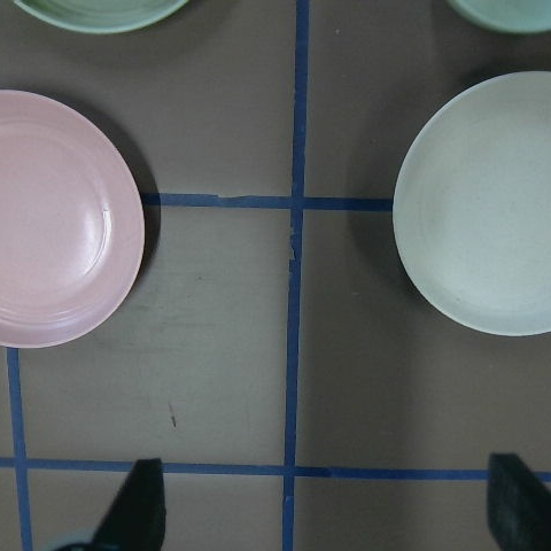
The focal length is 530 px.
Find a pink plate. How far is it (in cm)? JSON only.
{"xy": [23, 218], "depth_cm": 43.9}
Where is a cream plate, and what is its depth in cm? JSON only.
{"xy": [519, 201], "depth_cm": 42.5}
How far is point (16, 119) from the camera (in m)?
0.415
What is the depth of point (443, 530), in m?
0.494
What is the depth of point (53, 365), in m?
0.467
